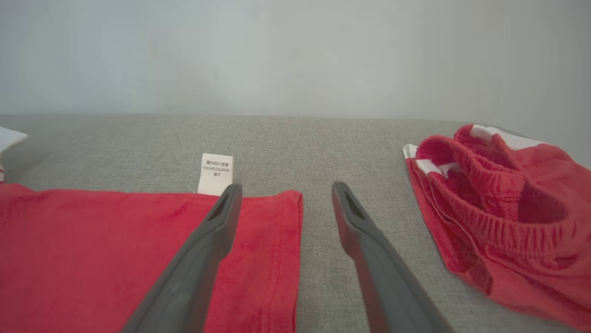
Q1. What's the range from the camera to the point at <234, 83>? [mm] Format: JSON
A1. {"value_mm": 416}

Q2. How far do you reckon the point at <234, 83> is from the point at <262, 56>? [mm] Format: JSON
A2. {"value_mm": 71}

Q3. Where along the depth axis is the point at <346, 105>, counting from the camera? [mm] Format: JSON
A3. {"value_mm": 431}

